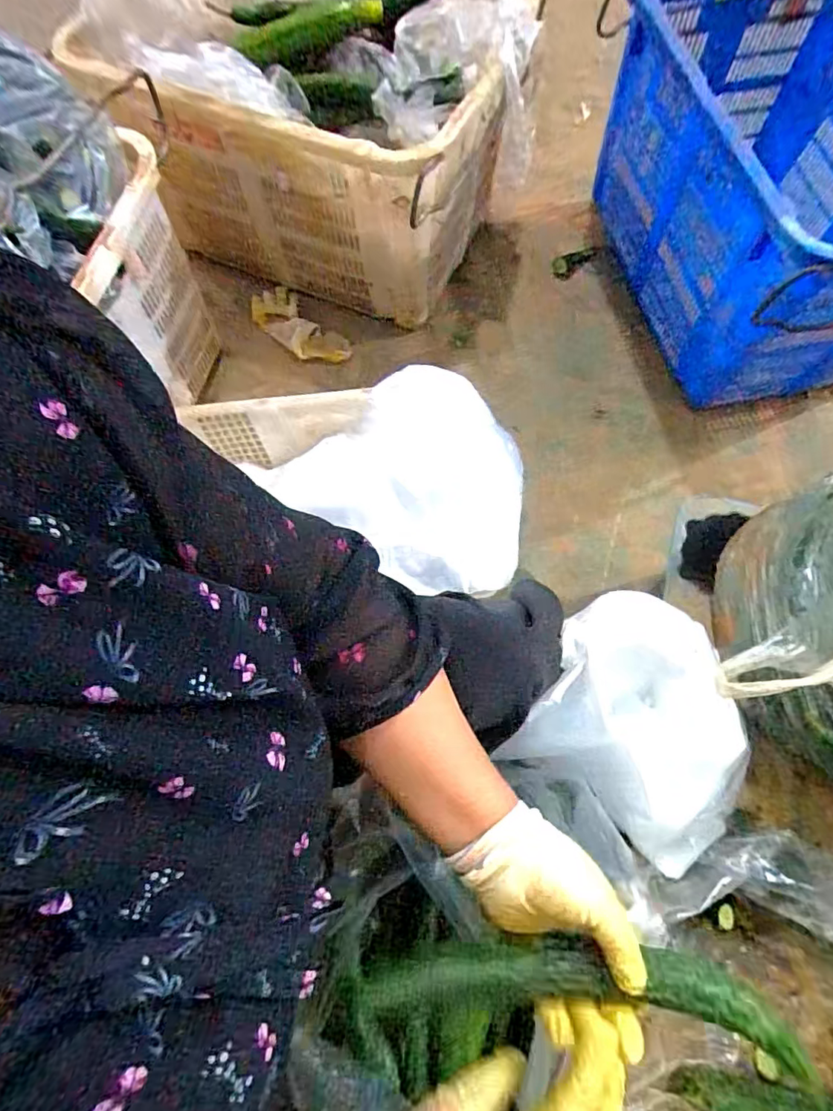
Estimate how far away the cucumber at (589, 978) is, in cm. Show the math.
Endpoints: (363, 978), (807, 1054)
Real size ~ 28.6 cm
Size in pixels = sqrt((807 - 363)**2 + (1054 - 978)**2) = 450 px
Focal length ~ 530 px
Distance from the camera = focal length * real size / size in pixels = 530 * 28.6 / 450 = 33.7 cm
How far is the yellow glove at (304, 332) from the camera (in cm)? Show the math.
Endpoints: (257, 293), (337, 364)
Real size ~ 21.1 cm
Size in pixels = sqrt((337 - 257)**2 + (364 - 293)**2) = 107 px
Distance from the camera = focal length * real size / size in pixels = 530 * 21.1 / 107 = 104.5 cm
